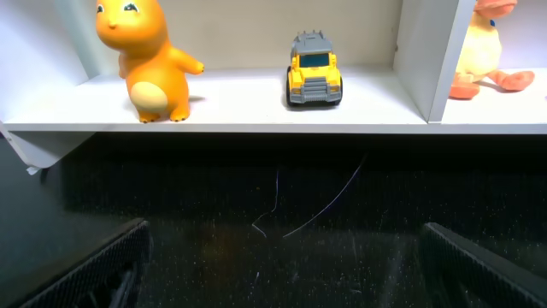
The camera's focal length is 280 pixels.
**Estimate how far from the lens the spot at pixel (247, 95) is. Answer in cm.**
~37.2 centimeters

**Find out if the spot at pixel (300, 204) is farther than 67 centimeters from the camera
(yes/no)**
No

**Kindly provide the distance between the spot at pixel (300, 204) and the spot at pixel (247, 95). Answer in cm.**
~15.9 centimeters

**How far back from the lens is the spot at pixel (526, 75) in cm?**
~32.9 centimeters

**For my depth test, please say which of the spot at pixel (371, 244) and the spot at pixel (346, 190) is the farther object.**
The spot at pixel (346, 190)

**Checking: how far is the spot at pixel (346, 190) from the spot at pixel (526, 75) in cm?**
~25.3 centimeters

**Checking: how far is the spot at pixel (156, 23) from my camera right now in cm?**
~27.0 centimeters

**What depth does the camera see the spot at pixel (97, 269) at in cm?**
~7.2 centimeters

